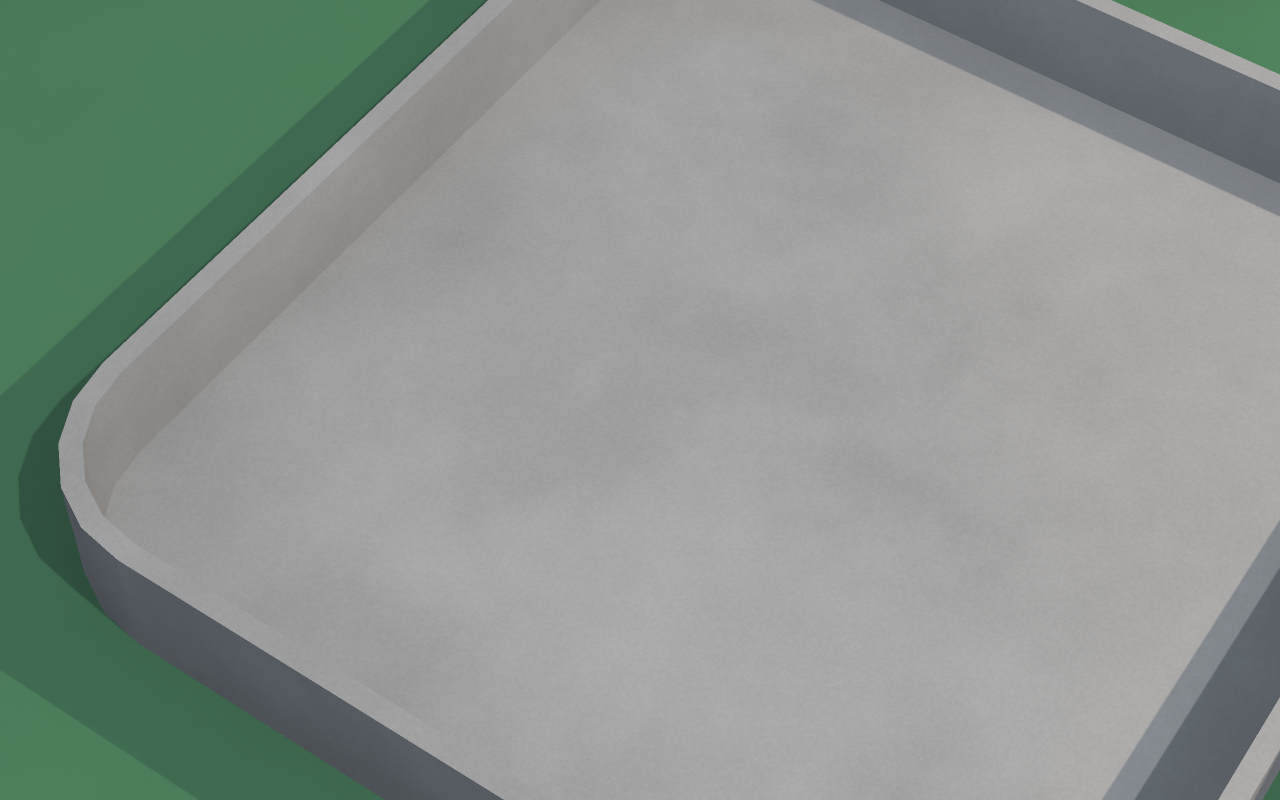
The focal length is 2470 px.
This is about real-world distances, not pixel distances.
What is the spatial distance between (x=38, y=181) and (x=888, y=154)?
0.199 metres

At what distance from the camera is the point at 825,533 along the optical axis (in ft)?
1.681

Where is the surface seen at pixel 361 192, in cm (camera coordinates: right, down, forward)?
(-6.2, -4.7, 55.3)

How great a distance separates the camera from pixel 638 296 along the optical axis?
0.552 metres

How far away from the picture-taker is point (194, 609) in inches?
18.38

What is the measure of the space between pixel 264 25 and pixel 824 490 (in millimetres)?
194

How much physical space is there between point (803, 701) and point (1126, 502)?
0.086 m

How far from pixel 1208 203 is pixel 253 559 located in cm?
23.5

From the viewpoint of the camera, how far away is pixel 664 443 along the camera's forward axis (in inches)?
20.72

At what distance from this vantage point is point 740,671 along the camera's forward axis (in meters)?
0.491

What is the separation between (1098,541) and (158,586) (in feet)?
0.630

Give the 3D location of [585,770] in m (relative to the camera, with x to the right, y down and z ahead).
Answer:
(-0.011, 0.072, 0.476)

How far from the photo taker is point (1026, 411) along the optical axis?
53.3 centimetres

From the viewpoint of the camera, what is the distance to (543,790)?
47.3cm

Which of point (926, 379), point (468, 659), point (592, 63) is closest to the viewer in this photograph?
point (468, 659)

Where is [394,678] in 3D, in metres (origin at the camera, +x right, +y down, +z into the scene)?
(-0.049, 0.055, 0.488)

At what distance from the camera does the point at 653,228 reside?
0.565 metres

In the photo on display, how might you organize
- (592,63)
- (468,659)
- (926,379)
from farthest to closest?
(592,63) > (926,379) > (468,659)

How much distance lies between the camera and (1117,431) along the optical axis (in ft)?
1.741

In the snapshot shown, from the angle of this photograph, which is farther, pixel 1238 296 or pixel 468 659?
pixel 1238 296

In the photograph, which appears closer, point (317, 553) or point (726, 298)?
point (317, 553)

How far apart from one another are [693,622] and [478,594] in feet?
0.145
